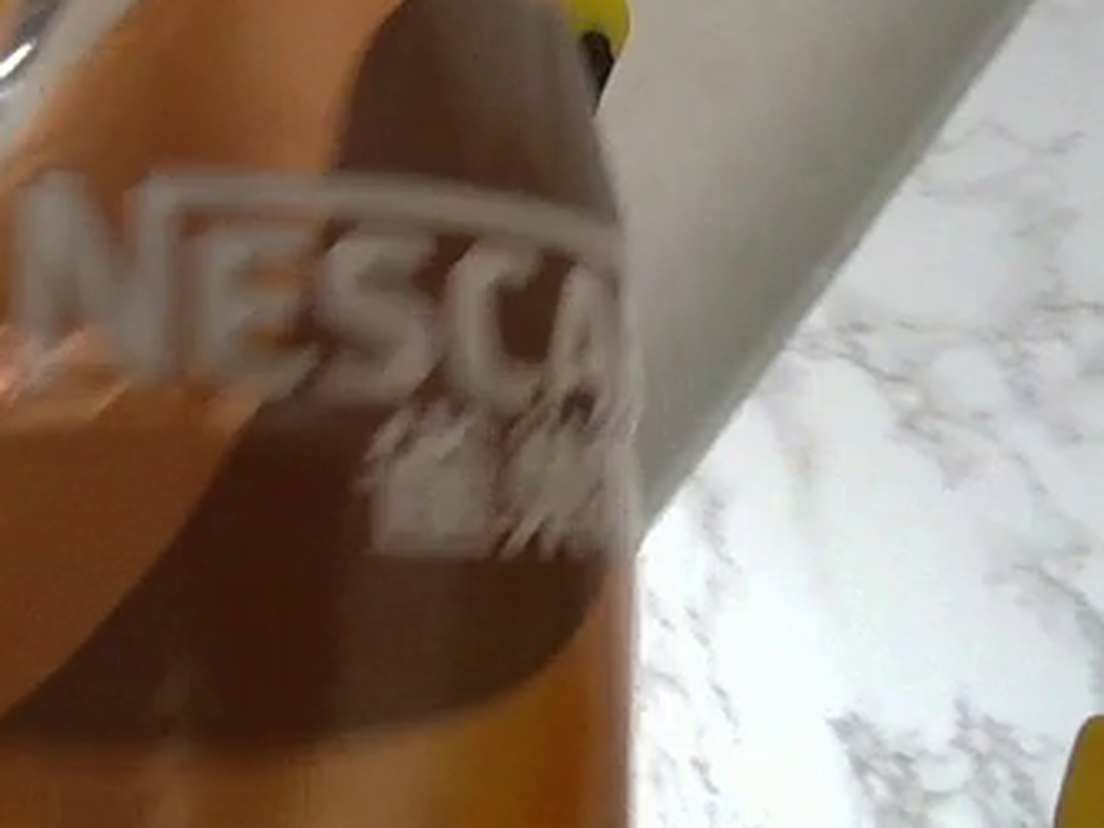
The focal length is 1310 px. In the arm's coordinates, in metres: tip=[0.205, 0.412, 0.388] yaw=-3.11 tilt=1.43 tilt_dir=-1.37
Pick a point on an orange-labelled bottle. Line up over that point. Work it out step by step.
Orange-labelled bottle: pixel (217, 710)
Spot straight below the gripper: (418, 775)
Error right in the image ≈ 0.013 m, ignoring height (the point only appears left of the landing spot because of the viewpoint)
Error up in the image ≈ -0.012 m, ignoring height (the point only appears above the landing spot because of the viewpoint)
Image right, in the arm's axes = (cos(yaw), sin(yaw)) = (cos(-3.11), sin(-3.11)) = (-1.000, -0.032)
Image up, in the arm's axes = (-sin(yaw), cos(yaw)) = (0.032, -1.000)
Move = error right × image right + error up × image up = 0.013 × (-1.000, -0.032) + (-0.012) × (0.032, -1.000) = (-0.013, 0.012) m
Goal = tip + move = (0.205, 0.412) + (-0.013, 0.012) = (0.192, 0.424) m
Distance to move = √((-0.013)² + 0.012²) = 0.018 m
Lined up to begin with (within 0.02 m)? 0.018 < 0.02, so yes
